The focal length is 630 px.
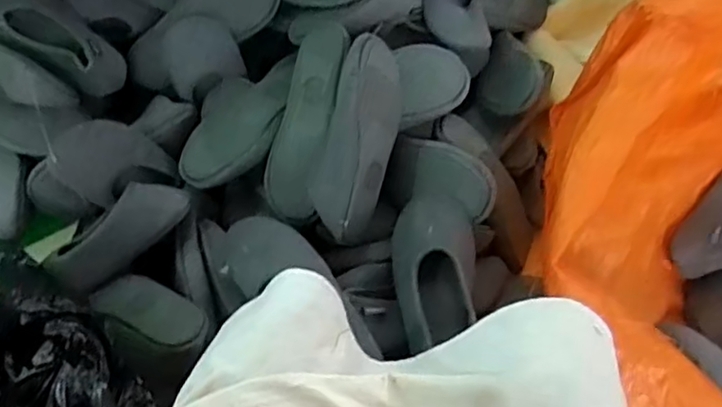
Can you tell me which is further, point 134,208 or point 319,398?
point 134,208

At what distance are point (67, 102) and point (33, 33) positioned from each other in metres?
0.107

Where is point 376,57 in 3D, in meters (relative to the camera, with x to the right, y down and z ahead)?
(0.019, -0.171, 0.746)

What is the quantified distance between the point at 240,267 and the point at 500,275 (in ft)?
1.060

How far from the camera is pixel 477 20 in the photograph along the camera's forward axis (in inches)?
38.17

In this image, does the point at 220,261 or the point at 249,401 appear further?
the point at 220,261

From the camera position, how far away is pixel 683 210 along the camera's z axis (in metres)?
0.894

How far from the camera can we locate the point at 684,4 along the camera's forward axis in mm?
737

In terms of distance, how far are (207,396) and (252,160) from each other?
404 millimetres

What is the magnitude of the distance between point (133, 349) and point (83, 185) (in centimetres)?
22.3

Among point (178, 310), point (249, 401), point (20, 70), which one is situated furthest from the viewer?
point (20, 70)

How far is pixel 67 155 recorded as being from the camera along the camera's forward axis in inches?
28.52

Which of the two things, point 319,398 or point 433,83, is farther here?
point 433,83

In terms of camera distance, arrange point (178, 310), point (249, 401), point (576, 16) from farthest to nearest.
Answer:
point (576, 16)
point (178, 310)
point (249, 401)

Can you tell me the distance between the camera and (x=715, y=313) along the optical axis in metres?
0.831

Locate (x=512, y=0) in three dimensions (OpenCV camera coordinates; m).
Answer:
(0.252, -0.338, 1.063)

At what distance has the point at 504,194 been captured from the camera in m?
0.879

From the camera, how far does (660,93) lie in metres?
0.769

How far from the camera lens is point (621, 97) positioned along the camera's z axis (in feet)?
2.443

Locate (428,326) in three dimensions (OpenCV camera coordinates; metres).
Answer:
(0.074, 0.135, 0.700)

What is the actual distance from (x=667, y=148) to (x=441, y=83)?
1.115ft

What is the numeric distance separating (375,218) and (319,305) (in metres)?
0.330

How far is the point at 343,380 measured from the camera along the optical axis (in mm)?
446
